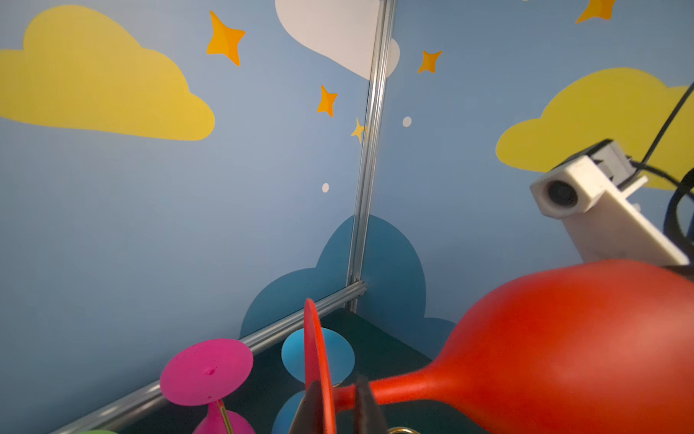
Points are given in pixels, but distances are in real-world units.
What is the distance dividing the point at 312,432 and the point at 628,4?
0.73 m

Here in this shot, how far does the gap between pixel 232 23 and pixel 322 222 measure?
434mm

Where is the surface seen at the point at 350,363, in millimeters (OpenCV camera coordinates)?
(3, 138, 247)

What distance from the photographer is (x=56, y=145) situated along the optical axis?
0.31 m

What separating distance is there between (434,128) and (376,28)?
0.29m

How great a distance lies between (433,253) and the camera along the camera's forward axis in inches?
28.39

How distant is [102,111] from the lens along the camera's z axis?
0.34m

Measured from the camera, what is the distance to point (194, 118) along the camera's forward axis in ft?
1.38

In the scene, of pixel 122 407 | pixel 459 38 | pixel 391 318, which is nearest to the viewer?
pixel 122 407

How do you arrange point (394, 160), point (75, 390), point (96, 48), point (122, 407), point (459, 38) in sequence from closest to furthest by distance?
point (96, 48), point (75, 390), point (122, 407), point (459, 38), point (394, 160)

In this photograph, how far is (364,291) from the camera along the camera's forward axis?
0.88m

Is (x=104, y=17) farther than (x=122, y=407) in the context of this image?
No

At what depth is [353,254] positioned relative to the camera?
2.833 ft

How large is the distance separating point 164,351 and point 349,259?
55.3 centimetres

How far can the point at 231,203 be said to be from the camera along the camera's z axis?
499 mm

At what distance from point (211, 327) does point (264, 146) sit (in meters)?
0.37

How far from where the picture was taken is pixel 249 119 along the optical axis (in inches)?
19.50

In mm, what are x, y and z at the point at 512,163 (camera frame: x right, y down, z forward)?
(361, -106, 594)

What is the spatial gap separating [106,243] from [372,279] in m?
0.68

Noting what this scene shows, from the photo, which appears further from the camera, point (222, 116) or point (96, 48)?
point (222, 116)

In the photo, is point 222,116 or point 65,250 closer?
point 65,250

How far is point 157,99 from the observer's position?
1.248ft

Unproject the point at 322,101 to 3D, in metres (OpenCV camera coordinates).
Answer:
(-0.061, -0.246, 0.626)
